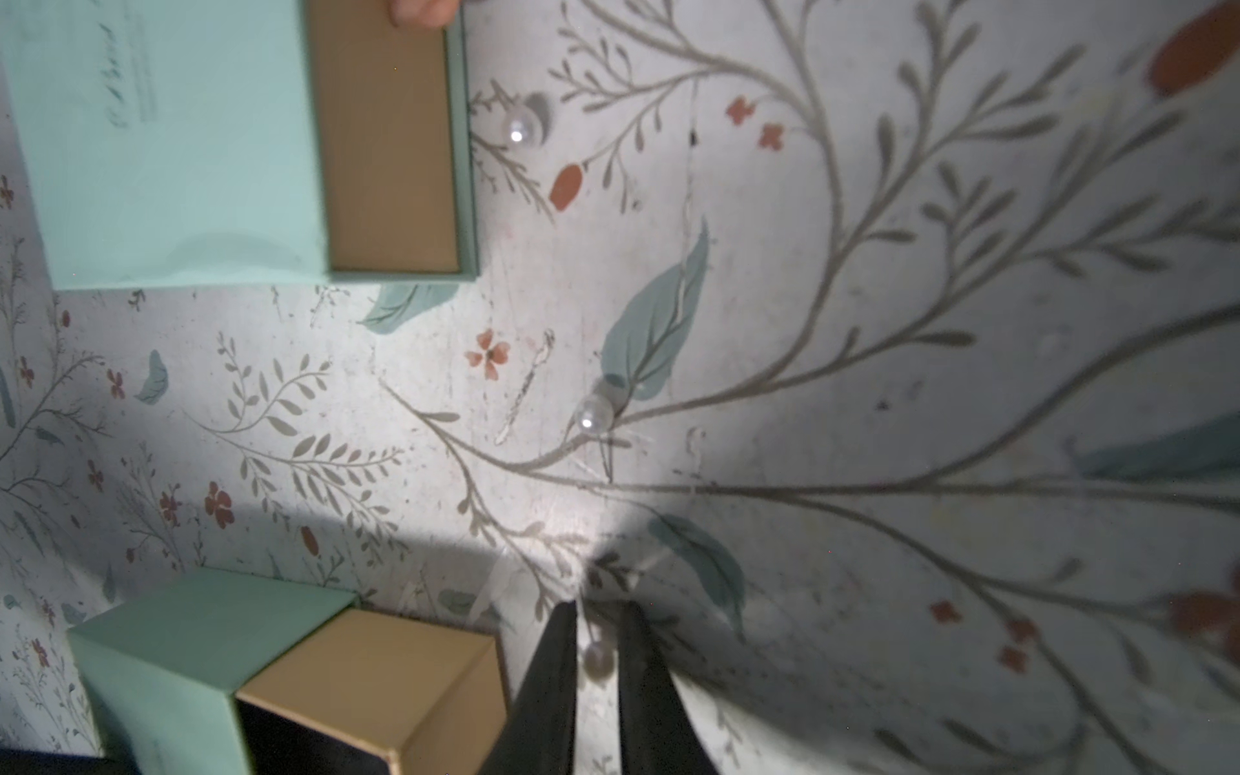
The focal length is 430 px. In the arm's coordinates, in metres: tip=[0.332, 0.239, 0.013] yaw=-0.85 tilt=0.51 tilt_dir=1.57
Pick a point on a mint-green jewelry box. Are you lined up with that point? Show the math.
Mint-green jewelry box: at (165, 655)
Where the gripper would land: (609, 618)
Error right in the image ≈ -0.113 m
Error up in the image ≈ -0.021 m
Image right, in the arm's axes = (cos(yaw), sin(yaw)) = (cos(-0.85), sin(-0.85)) = (0.660, -0.751)
Image up, in the arm's axes = (-sin(yaw), cos(yaw)) = (0.751, 0.660)
Move = error right * image right + error up * image up = -0.113 * (0.660, -0.751) + (-0.021) * (0.751, 0.660) = (-0.090, 0.071) m
Target = tip + move = (0.332, 0.239) + (-0.090, 0.071) = (0.242, 0.310) m
Length of the move = sqrt((-0.090)^2 + 0.071^2) = 0.115 m
Lined up (within 0.02 m)? 0.115 >= 0.02, so no
